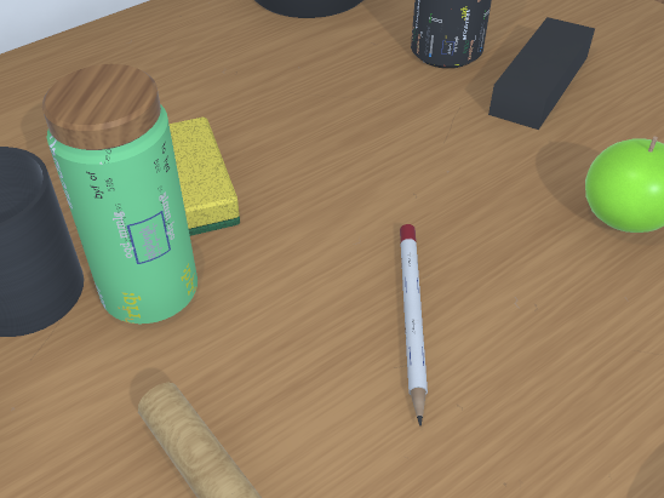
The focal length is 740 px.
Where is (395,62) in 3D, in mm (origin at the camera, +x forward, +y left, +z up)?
(653, -55, 162)

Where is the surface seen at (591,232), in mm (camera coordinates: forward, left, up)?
(506, -170, 11)

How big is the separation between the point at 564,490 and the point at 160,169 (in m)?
0.258

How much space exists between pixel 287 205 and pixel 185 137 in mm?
92

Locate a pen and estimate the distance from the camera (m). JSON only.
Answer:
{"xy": [413, 320], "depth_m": 0.439}

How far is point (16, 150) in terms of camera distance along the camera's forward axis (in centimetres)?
42.9

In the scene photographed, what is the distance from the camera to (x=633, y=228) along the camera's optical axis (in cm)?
48.4

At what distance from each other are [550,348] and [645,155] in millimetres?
136

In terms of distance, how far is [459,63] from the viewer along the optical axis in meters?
0.636

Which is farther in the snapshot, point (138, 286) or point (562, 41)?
point (562, 41)

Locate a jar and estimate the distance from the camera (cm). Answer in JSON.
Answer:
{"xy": [122, 189], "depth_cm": 36.7}

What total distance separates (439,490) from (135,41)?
19.61 inches

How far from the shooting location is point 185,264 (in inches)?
17.08

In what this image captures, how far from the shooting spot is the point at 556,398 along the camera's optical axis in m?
0.415

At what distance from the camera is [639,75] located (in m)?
0.635

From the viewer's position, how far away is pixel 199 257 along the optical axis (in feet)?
1.601

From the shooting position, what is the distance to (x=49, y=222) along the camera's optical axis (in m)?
0.412
